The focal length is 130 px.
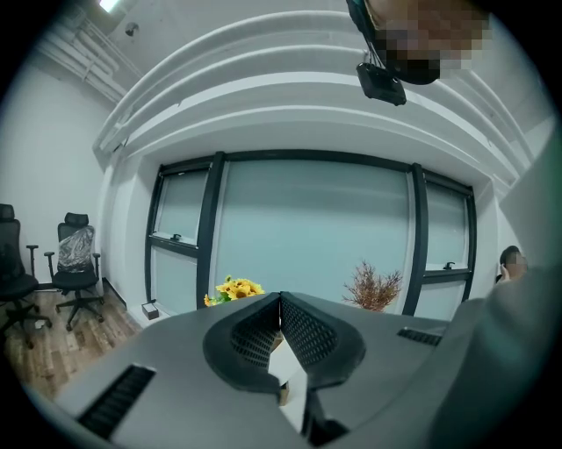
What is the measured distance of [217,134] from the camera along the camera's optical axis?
0.799 m

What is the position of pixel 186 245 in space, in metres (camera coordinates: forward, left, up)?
(1.057, 0.856, -0.181)

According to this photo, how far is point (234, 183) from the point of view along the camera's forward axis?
1.059m

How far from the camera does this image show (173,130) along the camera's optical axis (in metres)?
0.888

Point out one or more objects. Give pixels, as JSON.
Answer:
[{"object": "window wall", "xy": [307, 229]}]

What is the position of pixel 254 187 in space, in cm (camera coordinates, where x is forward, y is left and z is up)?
(102.4, 21.0, 30.5)

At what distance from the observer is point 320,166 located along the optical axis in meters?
0.948

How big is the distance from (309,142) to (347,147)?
0.278 m

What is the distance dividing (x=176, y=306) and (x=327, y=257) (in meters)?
1.596

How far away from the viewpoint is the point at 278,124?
70.5 cm

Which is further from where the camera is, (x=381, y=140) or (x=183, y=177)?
(x=183, y=177)

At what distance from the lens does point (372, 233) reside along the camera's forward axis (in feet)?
2.748

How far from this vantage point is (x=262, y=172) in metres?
1.023

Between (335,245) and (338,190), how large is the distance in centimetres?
40.1

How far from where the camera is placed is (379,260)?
0.810 metres

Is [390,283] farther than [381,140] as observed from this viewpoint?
No

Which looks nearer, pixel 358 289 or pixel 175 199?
pixel 358 289

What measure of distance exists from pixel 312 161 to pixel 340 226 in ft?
1.775
